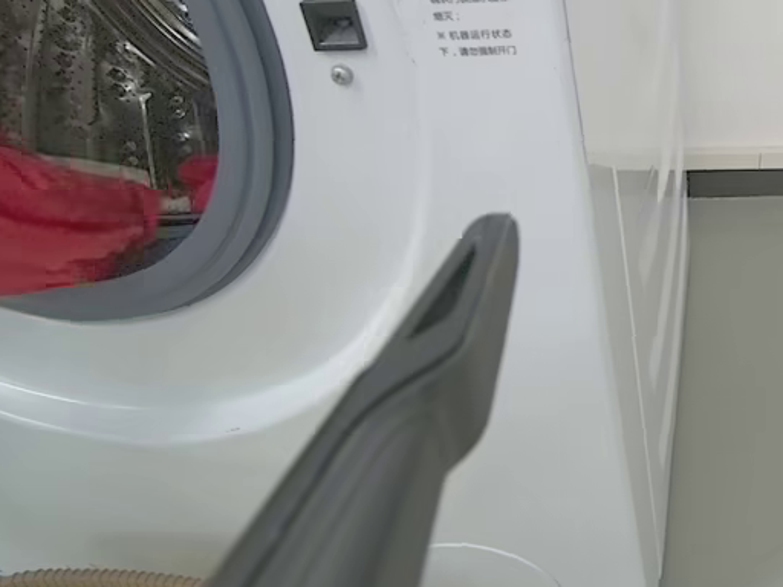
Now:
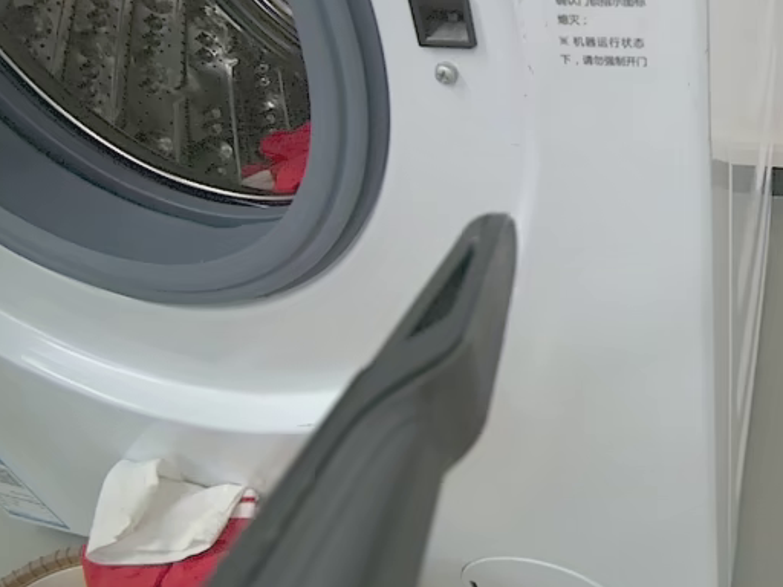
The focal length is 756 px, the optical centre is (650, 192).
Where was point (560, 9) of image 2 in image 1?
[435, 7]
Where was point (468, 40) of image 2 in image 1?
[359, 42]
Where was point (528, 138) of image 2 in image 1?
[418, 127]
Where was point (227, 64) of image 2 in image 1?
[140, 99]
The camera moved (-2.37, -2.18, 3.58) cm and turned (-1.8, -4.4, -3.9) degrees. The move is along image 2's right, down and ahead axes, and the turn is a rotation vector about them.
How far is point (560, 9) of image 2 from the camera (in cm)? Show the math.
In image 1: (435, 7)
Lens distortion: small
Corrected for the turn = (435, 7) rotated by (1.8, 4.4, 3.9) degrees = (509, -27)
Shift in x = 509 − 560 = -51 px
Pixels from centre = 509 − 650 = -141 px
Depth = (focal length × move right − pixels from centre × move ahead) ÷ shift = (756 × (-2.37) − (-141) × 3.58) ÷ (-51) = (-1791.72 − (-504.78)) ÷ (-51) = -1286.94 ÷ (-51) = 25.2 cm
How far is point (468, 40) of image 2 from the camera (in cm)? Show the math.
In image 1: (359, 42)
Lens distortion: small
Corrected for the turn = (359, 42) rotated by (1.8, 4.4, 3.9) degrees = (433, 4)
Shift in y = 4 − 40 = -36 px
Pixels from centre = 4 − 192 = -188 px
Depth = (focal length × move down − pixels from centre × move ahead) ÷ shift = (756 × (-2.18) − (-188) × 3.58) ÷ (-36) = (-1648.08 − (-673.04)) ÷ (-36) = -975.04 ÷ (-36) = 27.1 cm
